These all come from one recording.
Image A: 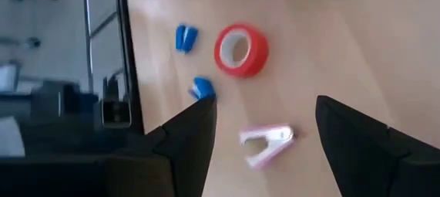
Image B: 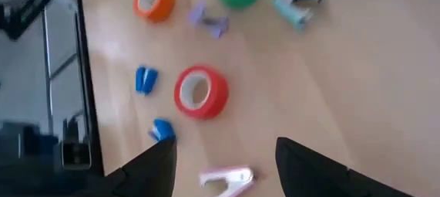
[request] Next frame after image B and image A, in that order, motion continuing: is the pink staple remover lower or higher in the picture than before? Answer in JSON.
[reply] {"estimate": "higher"}
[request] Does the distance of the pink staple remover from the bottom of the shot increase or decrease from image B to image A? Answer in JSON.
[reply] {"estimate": "increase"}
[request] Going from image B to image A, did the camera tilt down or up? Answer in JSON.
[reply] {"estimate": "down"}
